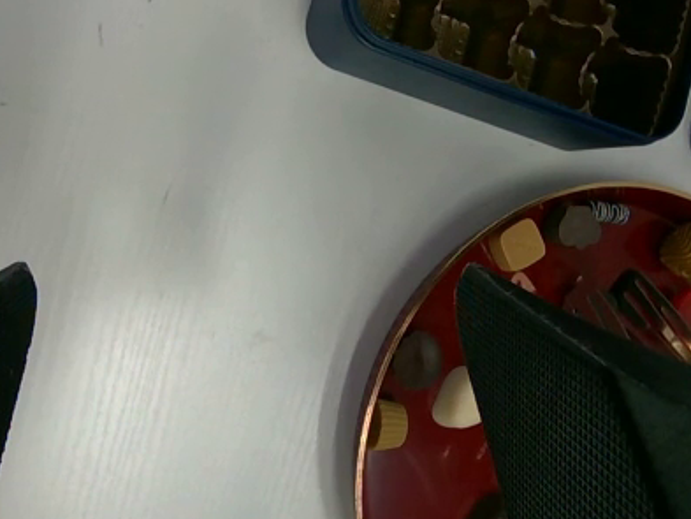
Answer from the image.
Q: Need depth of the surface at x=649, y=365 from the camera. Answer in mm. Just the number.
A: 99
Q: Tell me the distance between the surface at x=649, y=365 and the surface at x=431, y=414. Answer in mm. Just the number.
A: 290
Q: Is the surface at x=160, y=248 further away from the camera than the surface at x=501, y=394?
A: Yes.
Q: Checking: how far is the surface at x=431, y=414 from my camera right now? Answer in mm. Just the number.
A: 382
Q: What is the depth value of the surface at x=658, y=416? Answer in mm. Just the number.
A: 84
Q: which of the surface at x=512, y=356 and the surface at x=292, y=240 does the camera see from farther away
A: surface at x=292, y=240
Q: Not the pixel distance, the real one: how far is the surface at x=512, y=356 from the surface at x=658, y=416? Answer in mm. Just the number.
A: 42
